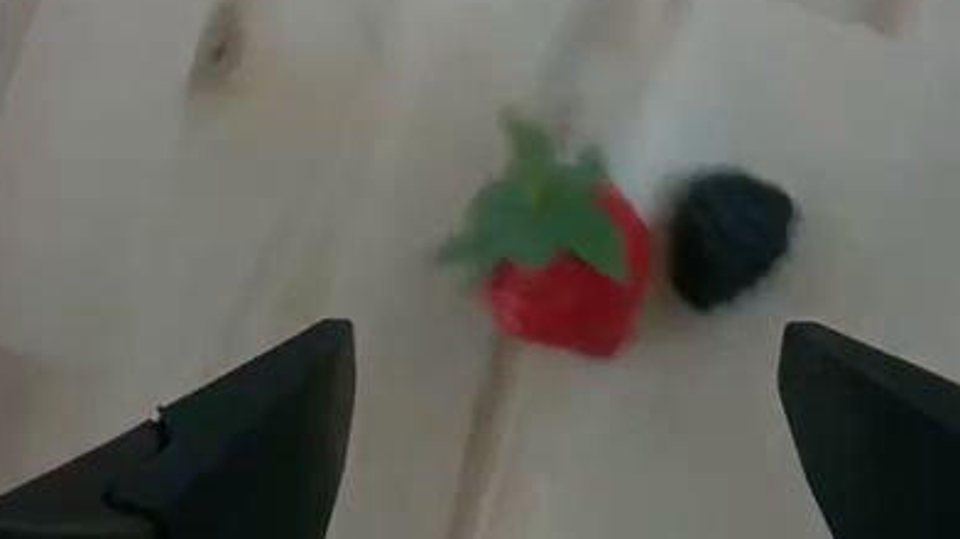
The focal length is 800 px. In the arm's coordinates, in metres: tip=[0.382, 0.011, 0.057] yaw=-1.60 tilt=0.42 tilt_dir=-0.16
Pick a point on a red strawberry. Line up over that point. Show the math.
Red strawberry: pixel (559, 265)
Spot straight below the gripper: (546, 334)
Gap right in the image: about 0.002 m
Gap up in the image: about 0.012 m
Image right, in the arm's axes = (cos(yaw), sin(yaw)) = (cos(-1.60), sin(-1.60)) = (-0.029, -1.000)
Image up, in the arm's axes = (-sin(yaw), cos(yaw)) = (1.000, -0.029)
Move = gap right * image right + gap up * image up = 0.002 * (-0.029, -1.000) + 0.012 * (1.000, -0.029) = (0.012, -0.002) m
Goal = tip + move = (0.382, 0.011) + (0.012, -0.002) = (0.394, 0.009) m
Length of the move = sqrt(0.012^2 + (-0.002)^2) = 0.012 m
Lined up before the move (within 0.02 m)? 0.012 < 0.02, so yes
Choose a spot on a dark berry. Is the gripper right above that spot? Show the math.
Dark berry: pixel (731, 241)
Spot straight below the gripper: (546, 334)
Gap right in the image: about 0.034 m
Gap up in the image: about 0.016 m
Image right, in the arm's axes = (cos(yaw), sin(yaw)) = (cos(-1.60), sin(-1.60)) = (-0.029, -1.000)
Image up, in the arm's axes = (-sin(yaw), cos(yaw)) = (1.000, -0.029)
Move = gap right * image right + gap up * image up = 0.034 * (-0.029, -1.000) + 0.016 * (1.000, -0.029) = (0.015, -0.034) m
Goal = tip + move = (0.382, 0.011) + (0.015, -0.034) = (0.397, -0.023) m
Length of the move = sqrt(0.015^2 + (-0.034)^2) = 0.037 m
Lined up (within 0.02 m)? 0.037 >= 0.02, so no
